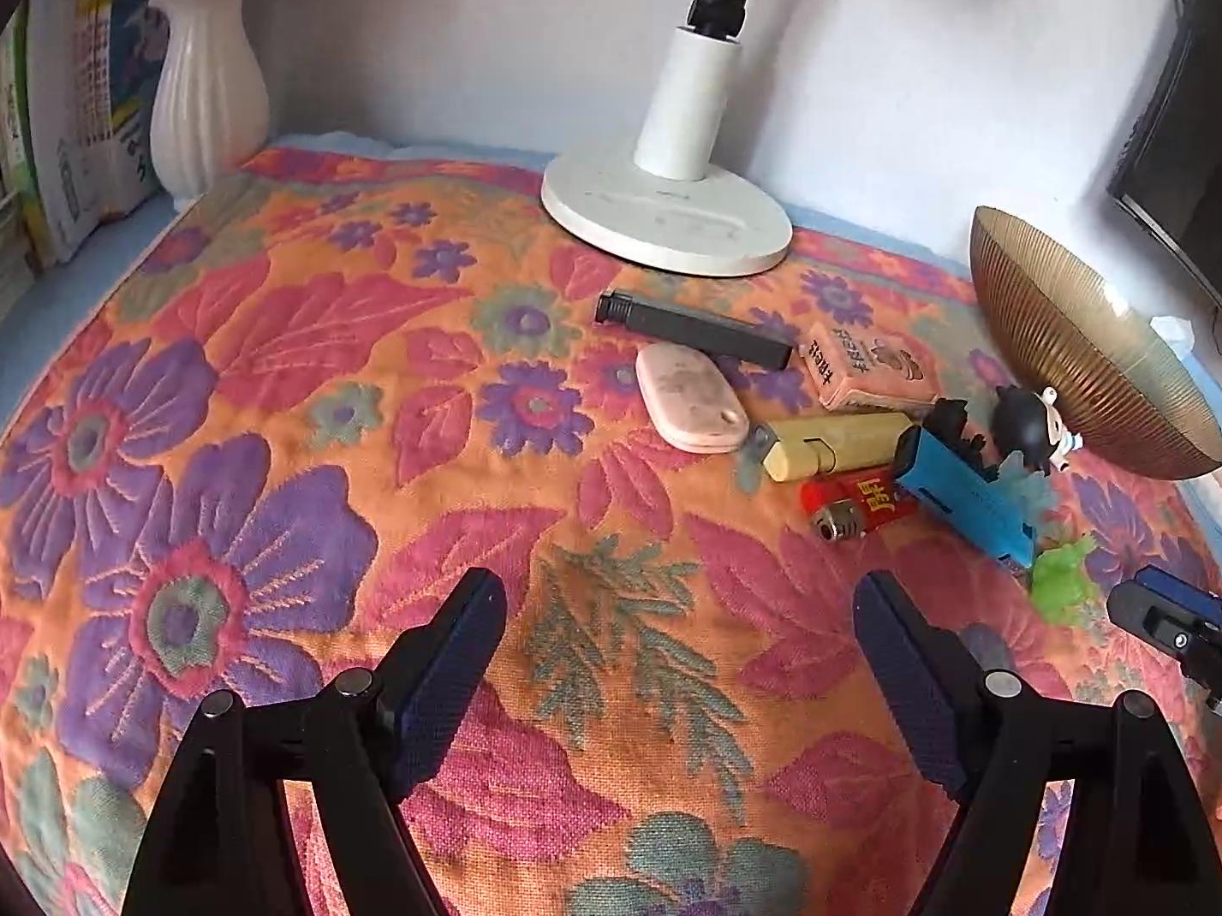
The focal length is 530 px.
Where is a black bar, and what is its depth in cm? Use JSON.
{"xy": [694, 321], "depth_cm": 21.3}
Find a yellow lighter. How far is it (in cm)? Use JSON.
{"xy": [831, 445], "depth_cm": 18.5}
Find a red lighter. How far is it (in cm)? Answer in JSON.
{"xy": [857, 505], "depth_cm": 17.1}
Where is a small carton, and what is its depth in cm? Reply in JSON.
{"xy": [866, 368], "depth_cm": 21.3}
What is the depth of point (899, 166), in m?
0.39
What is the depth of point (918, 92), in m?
0.34
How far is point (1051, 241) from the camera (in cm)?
36.3
